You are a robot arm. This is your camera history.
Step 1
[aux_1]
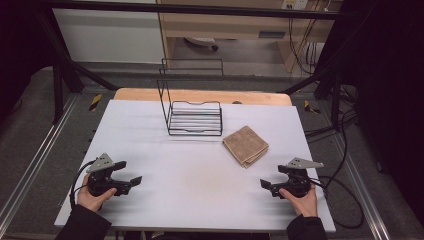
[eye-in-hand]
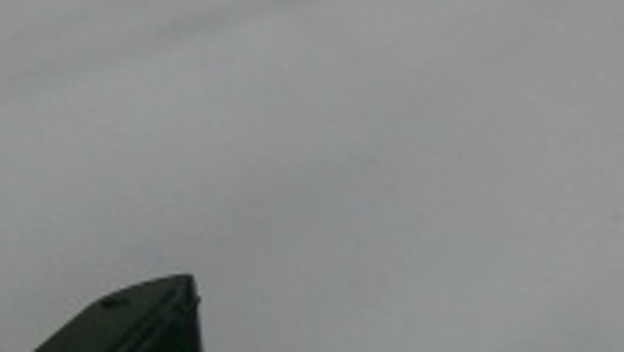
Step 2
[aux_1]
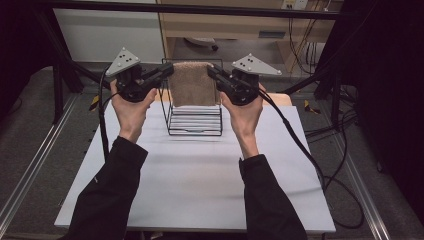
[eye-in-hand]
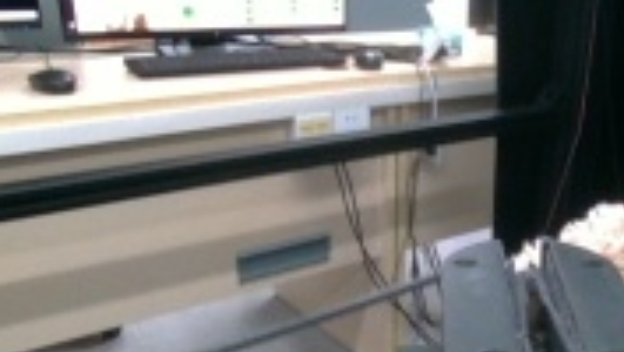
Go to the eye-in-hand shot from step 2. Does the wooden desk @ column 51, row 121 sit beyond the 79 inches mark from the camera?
no
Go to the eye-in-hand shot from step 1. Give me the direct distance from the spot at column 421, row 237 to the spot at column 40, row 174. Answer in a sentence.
The distance from the spot at column 421, row 237 to the spot at column 40, row 174 is 3.4 inches.
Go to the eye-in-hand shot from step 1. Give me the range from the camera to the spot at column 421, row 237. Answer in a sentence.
The depth of the spot at column 421, row 237 is 6.7 inches.
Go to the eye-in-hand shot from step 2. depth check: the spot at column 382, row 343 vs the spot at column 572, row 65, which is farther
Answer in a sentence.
Ranking the spot at column 382, row 343 and the spot at column 572, row 65 by depth, the farther comes out as the spot at column 382, row 343.
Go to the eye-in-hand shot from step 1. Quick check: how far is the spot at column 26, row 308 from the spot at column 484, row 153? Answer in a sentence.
The spot at column 26, row 308 and the spot at column 484, row 153 are 4.2 inches apart.
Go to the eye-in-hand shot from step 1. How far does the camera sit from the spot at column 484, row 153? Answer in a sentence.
The z-distance from the camera to the spot at column 484, row 153 is 7.5 inches.
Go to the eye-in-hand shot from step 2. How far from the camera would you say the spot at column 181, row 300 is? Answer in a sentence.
Relative to the camera, the spot at column 181, row 300 sits at a depth of 59.4 inches.
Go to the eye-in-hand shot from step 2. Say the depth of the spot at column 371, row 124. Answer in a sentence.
The camera is separated from the spot at column 371, row 124 by 61.9 inches.
